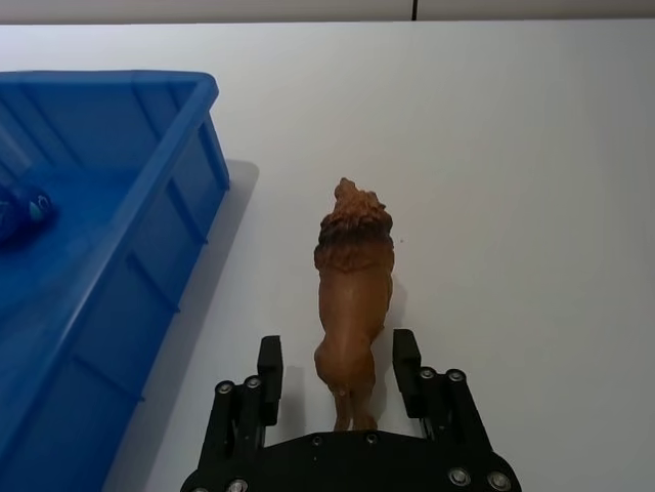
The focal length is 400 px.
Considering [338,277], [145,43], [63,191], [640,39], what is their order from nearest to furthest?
[338,277] < [63,191] < [640,39] < [145,43]

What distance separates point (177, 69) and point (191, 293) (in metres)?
0.265

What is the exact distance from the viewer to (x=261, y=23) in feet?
1.444

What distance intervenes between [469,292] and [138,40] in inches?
16.99

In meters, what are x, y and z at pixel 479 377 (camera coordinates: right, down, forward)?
(0.071, 0.060, 0.185)

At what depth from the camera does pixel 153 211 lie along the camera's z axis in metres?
0.185

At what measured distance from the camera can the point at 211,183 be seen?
0.826 feet

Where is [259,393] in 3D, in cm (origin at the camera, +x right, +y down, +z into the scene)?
(-2.3, 5.1, 14.0)

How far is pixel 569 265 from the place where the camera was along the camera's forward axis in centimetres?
22.0

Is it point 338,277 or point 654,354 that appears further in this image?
point 654,354

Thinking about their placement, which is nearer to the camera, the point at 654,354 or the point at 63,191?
the point at 654,354

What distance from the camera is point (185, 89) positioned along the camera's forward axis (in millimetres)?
233

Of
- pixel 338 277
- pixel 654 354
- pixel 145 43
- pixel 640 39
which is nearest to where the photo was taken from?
pixel 338 277

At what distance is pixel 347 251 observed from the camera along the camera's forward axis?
0.160 meters

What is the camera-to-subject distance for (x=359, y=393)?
15.2 cm

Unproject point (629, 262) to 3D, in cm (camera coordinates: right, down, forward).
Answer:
(16.6, 0.9, 21.8)

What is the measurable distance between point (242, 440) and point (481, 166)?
0.232 metres

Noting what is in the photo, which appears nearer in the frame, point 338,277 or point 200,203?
point 338,277

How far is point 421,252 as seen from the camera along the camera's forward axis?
0.766ft

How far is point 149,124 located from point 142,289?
0.411 feet

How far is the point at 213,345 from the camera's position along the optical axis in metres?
0.205

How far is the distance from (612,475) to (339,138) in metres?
0.247

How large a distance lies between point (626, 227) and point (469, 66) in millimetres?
195
